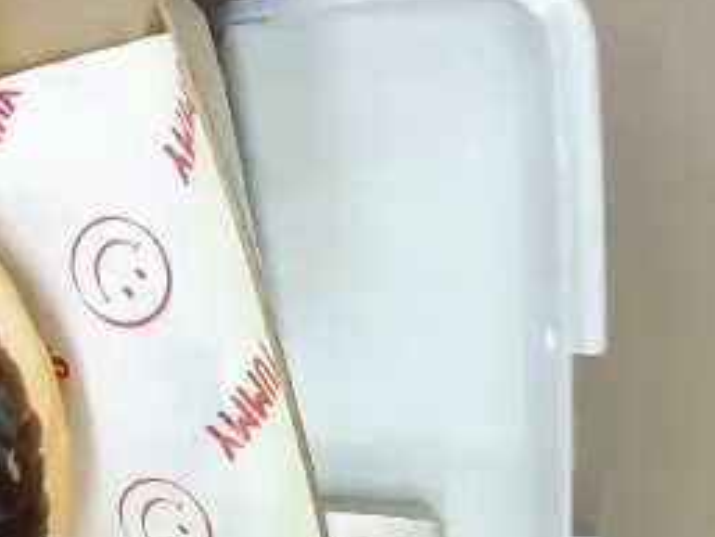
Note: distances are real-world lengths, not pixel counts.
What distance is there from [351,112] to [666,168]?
0.145 meters

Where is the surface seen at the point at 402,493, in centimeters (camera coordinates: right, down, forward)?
(2.4, 11.4, 50.3)

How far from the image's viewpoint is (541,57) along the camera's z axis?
0.426m

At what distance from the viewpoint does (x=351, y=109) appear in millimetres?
449

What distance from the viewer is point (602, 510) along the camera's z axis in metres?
0.497

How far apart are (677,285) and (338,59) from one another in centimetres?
18.7

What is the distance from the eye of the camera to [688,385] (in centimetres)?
47.3

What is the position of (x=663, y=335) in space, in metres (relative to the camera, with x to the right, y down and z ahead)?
(0.147, 0.029, 0.468)

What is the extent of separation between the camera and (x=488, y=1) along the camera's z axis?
0.423 metres

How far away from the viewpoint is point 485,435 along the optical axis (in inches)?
19.21

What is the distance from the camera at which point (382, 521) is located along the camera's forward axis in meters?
0.497

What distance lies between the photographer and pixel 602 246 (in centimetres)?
43.4

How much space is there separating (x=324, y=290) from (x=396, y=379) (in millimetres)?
56

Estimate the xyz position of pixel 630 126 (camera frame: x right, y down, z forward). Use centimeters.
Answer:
(12.3, -6.5, 44.3)

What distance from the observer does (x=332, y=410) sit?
1.622ft
